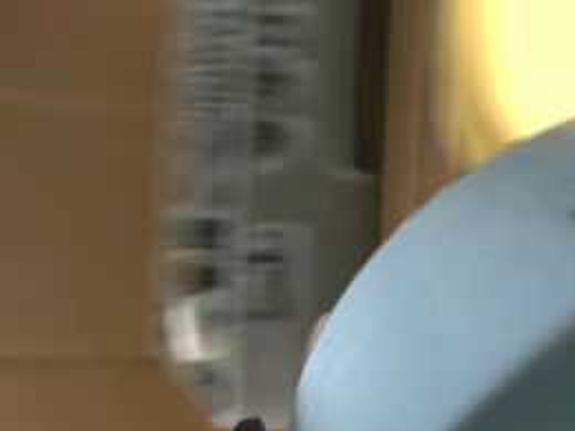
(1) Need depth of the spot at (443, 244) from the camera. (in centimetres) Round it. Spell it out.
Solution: Eight centimetres.
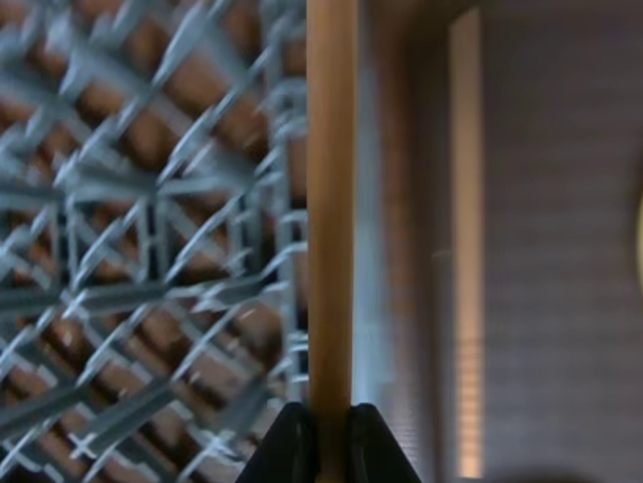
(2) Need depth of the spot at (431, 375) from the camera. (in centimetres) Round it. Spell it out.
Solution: Twenty-six centimetres.
